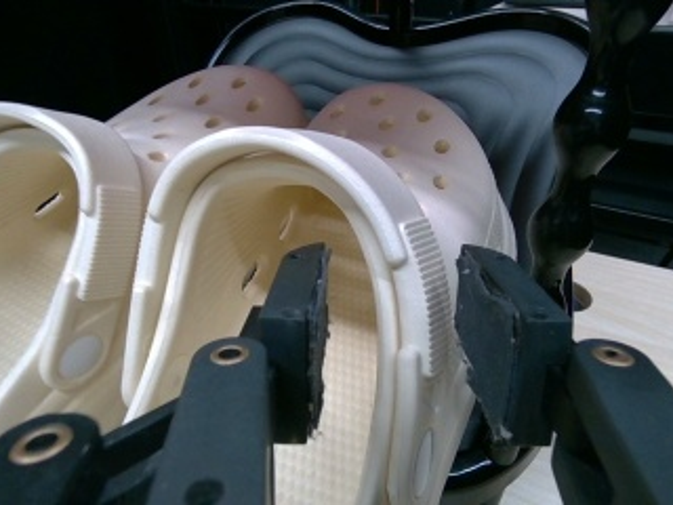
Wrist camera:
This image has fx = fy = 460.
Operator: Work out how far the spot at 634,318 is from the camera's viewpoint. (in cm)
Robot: I'd estimate 38.1 cm.
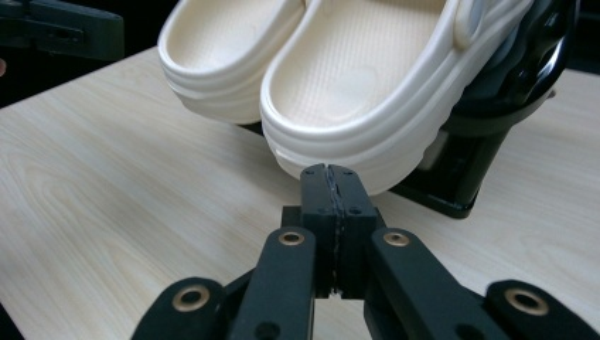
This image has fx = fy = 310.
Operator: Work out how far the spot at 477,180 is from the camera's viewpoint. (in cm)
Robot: I'd estimate 23.0 cm.
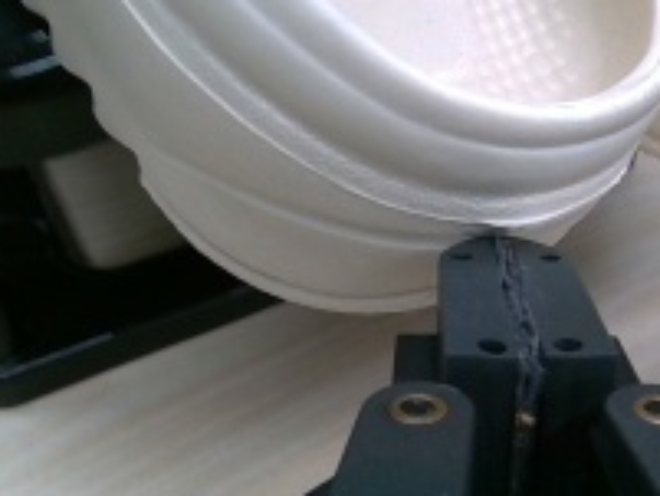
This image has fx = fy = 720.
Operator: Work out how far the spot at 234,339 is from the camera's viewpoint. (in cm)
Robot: I'd estimate 23.5 cm.
